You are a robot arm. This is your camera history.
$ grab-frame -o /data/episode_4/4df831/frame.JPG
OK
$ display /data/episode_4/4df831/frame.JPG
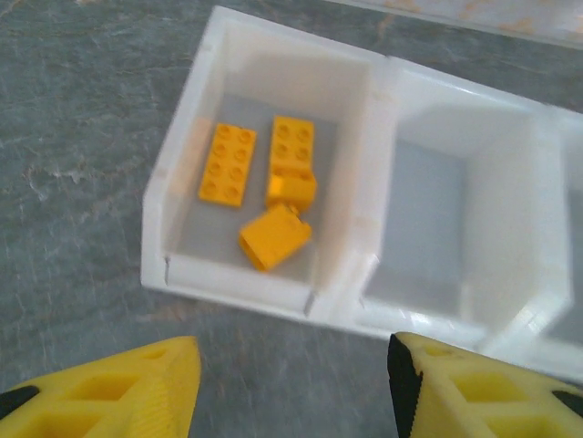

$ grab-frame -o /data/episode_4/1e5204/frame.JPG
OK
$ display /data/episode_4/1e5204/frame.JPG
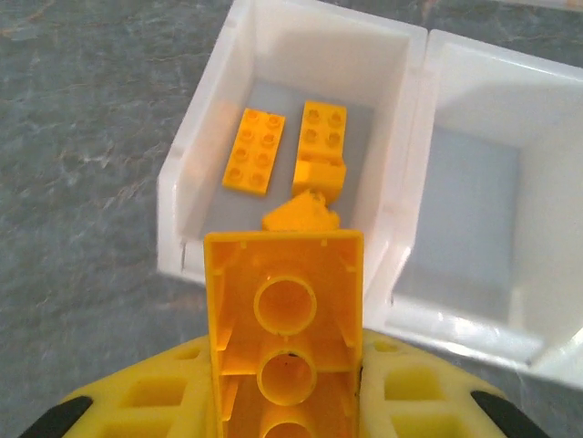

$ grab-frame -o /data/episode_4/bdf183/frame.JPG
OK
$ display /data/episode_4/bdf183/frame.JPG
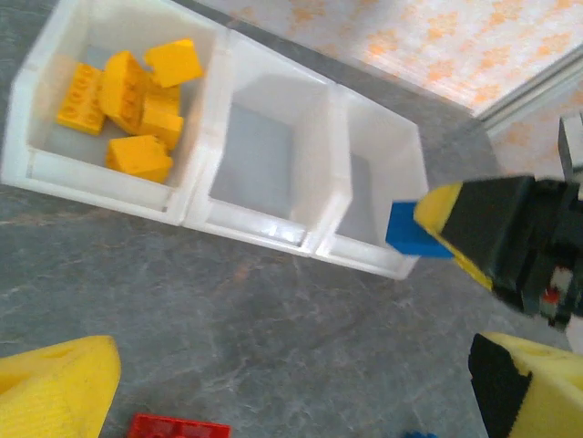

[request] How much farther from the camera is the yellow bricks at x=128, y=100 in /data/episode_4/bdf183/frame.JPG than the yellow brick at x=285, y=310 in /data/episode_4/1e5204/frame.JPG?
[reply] 222 mm.
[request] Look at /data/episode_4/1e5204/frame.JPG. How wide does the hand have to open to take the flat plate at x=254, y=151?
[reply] ~32 mm.
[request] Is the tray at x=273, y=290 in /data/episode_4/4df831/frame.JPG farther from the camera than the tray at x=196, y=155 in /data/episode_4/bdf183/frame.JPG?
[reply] No.
